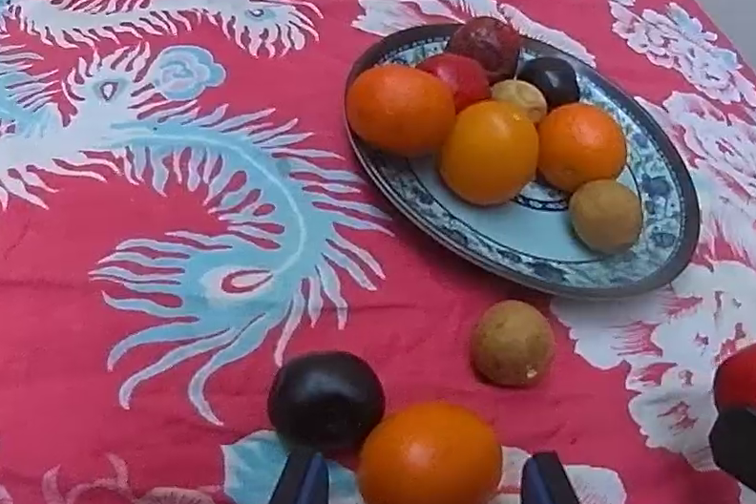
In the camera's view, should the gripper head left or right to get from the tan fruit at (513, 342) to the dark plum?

left

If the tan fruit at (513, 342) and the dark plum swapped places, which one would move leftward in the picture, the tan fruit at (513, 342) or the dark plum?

the tan fruit

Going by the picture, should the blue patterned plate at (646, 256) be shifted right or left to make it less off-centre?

left

